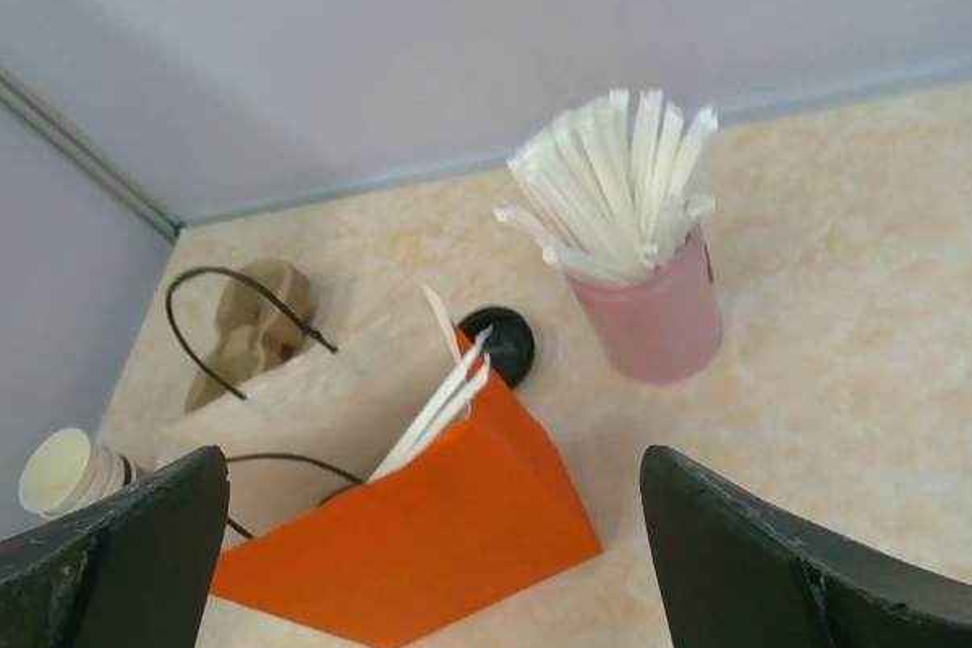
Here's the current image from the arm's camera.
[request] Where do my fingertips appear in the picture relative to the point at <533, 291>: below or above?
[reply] Below
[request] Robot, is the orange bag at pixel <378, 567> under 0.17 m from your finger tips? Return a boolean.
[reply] False
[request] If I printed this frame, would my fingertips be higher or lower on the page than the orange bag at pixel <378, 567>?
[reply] Higher
